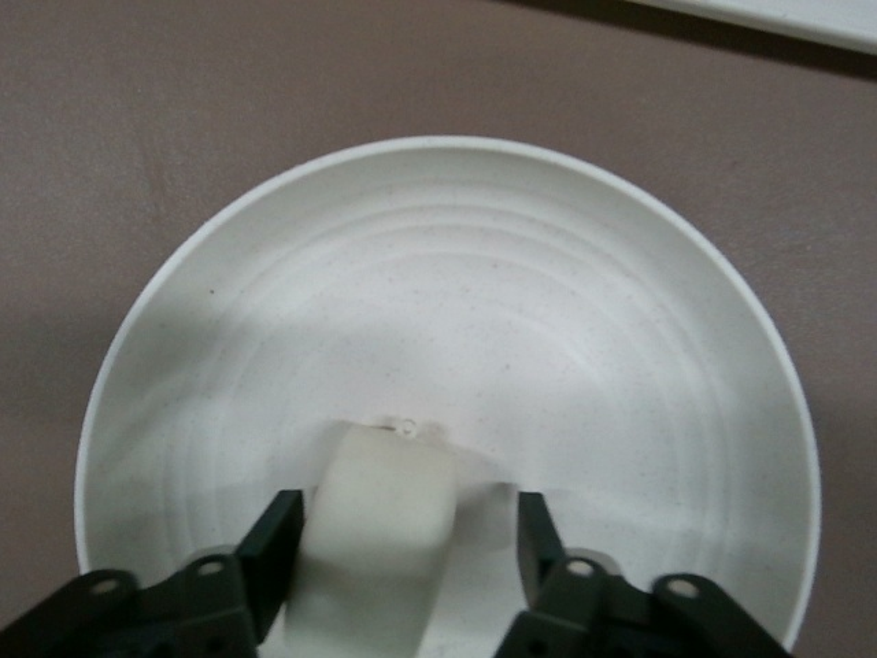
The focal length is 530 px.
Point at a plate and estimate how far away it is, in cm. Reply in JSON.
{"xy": [488, 291], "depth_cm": 15.9}
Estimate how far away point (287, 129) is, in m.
0.161
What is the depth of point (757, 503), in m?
0.151
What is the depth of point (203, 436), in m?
0.155
